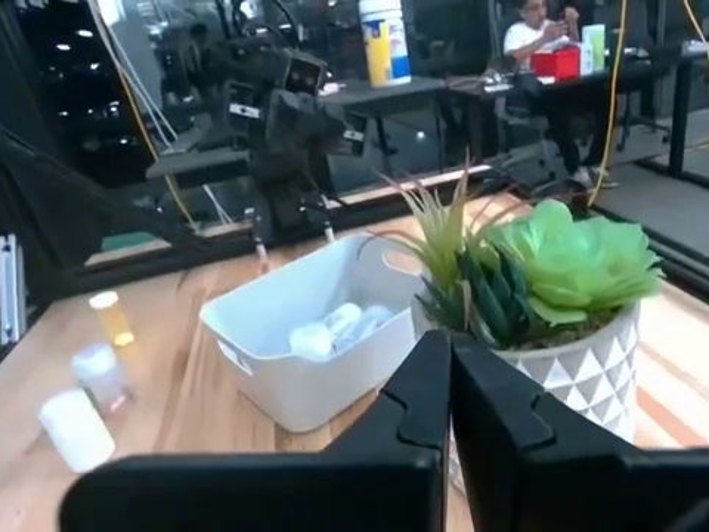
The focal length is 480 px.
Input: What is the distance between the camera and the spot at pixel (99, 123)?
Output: 364.0 cm
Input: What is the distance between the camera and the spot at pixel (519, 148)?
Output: 334.1 cm
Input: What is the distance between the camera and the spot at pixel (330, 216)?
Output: 80.9 cm
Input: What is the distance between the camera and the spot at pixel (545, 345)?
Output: 23.0 cm
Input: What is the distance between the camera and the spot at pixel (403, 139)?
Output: 336.7 cm
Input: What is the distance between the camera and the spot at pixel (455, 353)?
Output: 9.0 cm
